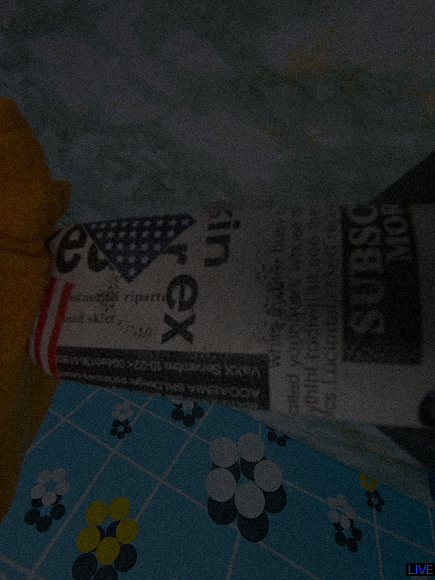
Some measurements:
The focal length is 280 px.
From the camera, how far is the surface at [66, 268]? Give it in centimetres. Around 9.2 cm.
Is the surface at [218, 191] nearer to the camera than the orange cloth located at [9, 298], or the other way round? The orange cloth located at [9, 298].
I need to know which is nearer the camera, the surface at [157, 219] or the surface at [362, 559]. The surface at [157, 219].
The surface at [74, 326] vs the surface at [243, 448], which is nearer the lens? The surface at [74, 326].
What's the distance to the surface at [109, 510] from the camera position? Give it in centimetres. Around 44.1 cm.
